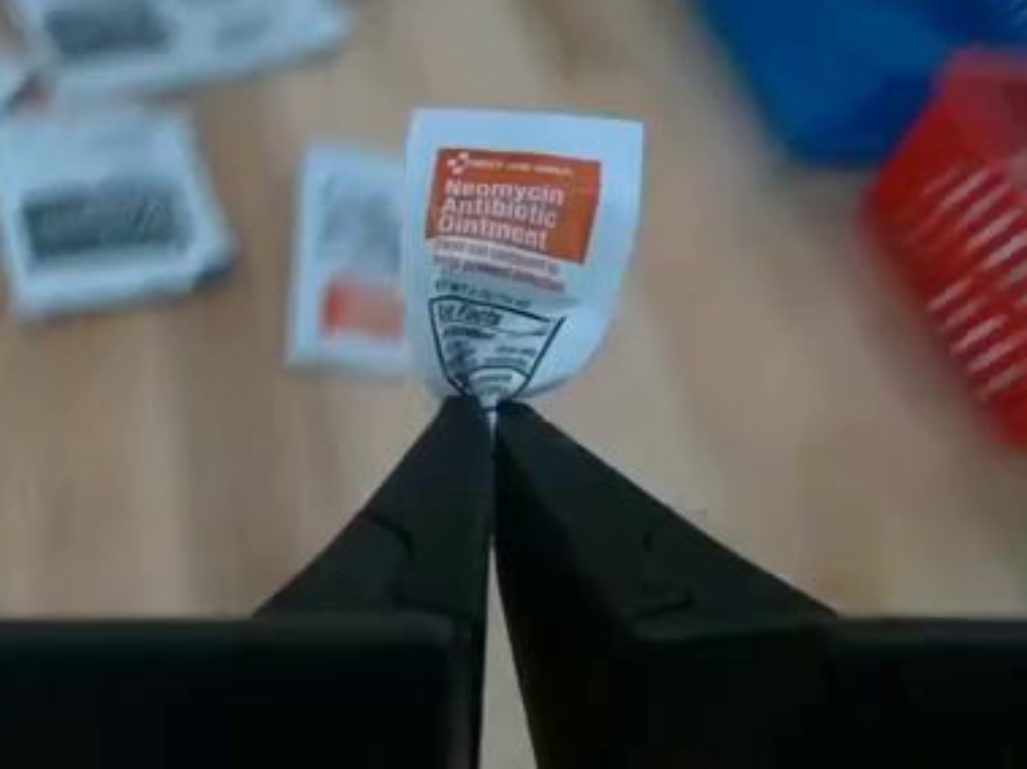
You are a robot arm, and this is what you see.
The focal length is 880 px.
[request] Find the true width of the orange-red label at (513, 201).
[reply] 12 mm
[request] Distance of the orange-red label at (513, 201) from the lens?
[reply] 110 mm
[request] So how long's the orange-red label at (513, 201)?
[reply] 20 mm
